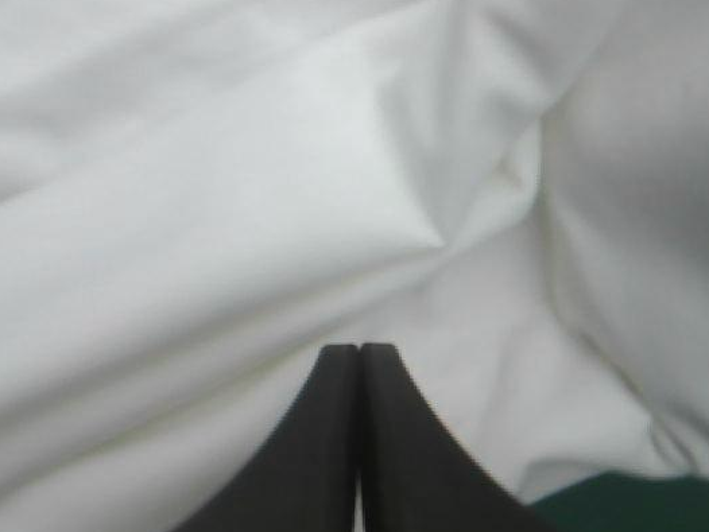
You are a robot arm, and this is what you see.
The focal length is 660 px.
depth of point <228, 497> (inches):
3
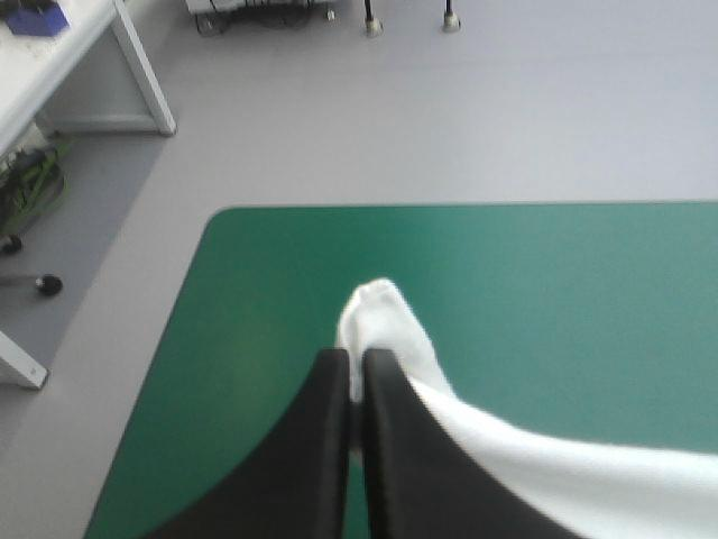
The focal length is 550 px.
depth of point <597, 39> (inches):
96
